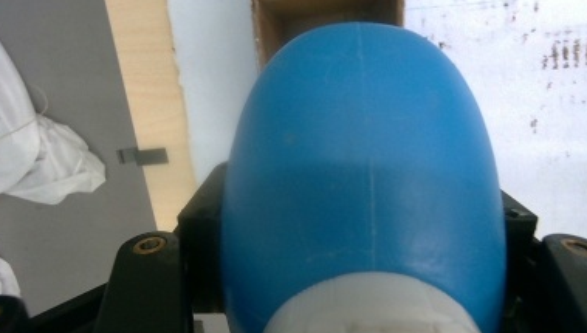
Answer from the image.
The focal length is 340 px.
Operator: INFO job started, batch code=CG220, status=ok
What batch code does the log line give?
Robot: The batch code in the log line is CG220.
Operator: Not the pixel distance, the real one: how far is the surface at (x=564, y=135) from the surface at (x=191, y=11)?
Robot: 18.0 inches
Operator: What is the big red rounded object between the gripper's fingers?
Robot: The big rounded object between the fingers is blue, not red, and it looks like a plastic bottle.
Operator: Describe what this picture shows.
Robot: A black gripper holds a large, rounded blue object with a whitish end, above a pale surface with a brown box-like opening behind it and white fabric off to the left.
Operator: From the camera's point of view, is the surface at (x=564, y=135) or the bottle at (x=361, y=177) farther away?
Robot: The surface at (x=564, y=135)
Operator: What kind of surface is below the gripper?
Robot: A whitish surface with a pale wooden edge
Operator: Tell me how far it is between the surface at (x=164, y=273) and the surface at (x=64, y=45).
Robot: 51.9 inches
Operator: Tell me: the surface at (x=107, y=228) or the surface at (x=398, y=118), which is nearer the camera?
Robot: The surface at (x=398, y=118)
